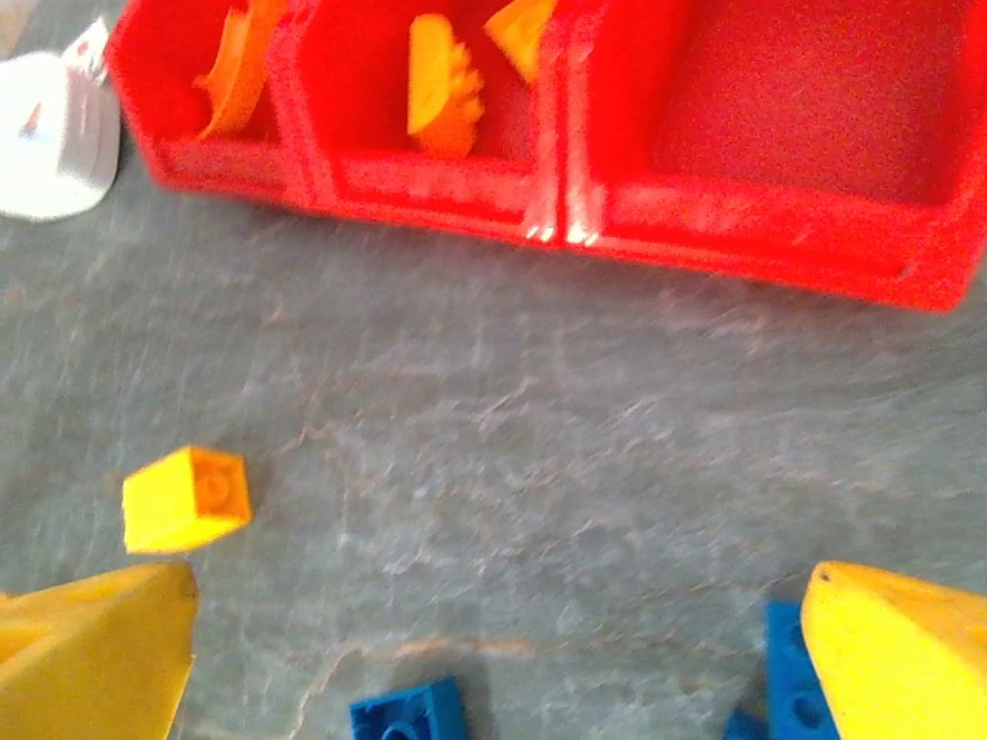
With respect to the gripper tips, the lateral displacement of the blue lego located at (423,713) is 26 millimeters left.
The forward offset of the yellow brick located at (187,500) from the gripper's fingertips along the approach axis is 128 millimeters.
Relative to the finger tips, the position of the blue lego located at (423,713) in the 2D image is lower.
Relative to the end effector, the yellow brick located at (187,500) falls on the left.
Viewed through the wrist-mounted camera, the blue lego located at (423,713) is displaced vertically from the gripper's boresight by 121 millimeters down.
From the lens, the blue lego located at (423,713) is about 201 millimeters away.
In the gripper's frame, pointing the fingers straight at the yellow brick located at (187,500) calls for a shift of 128 millimeters left and 85 millimeters down.
